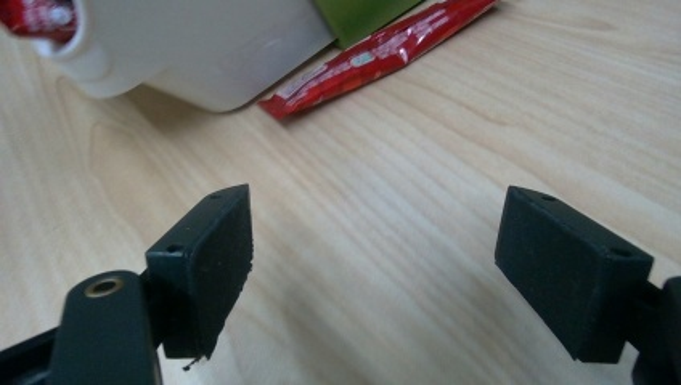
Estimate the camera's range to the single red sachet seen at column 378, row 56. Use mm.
173 millimeters
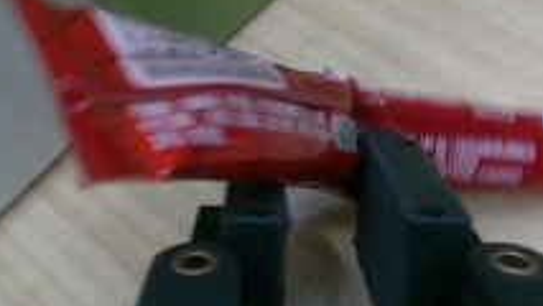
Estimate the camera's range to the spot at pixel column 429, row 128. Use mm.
100 millimeters
